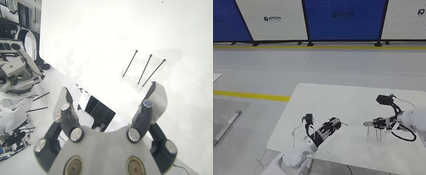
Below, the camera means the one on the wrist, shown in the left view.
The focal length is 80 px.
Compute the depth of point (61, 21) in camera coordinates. 0.348 m
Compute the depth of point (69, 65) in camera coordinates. 0.374 m
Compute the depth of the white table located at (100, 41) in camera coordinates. 0.280 m
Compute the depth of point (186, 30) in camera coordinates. 0.176 m
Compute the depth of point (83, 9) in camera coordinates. 0.285 m
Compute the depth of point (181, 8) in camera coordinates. 0.171 m
